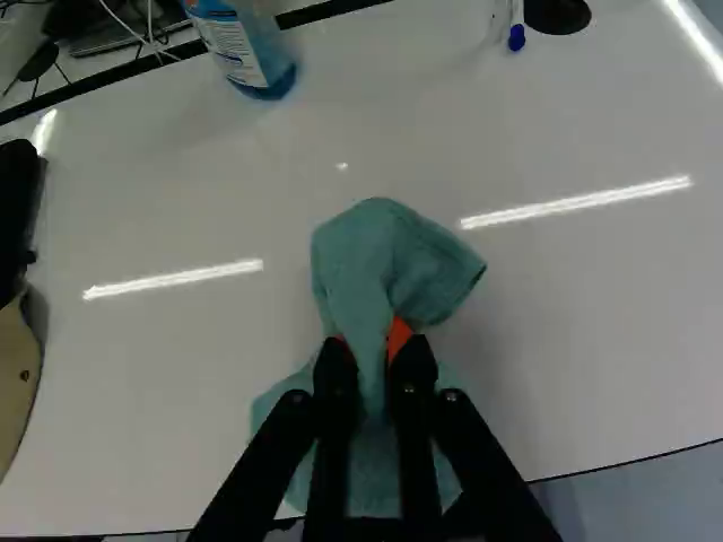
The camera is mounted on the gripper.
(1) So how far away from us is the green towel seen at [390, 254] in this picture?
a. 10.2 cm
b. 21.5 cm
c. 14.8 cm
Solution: c.
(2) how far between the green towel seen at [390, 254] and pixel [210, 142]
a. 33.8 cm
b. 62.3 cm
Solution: a.
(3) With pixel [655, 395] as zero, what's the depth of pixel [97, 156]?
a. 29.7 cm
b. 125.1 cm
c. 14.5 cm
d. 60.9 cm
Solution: c.
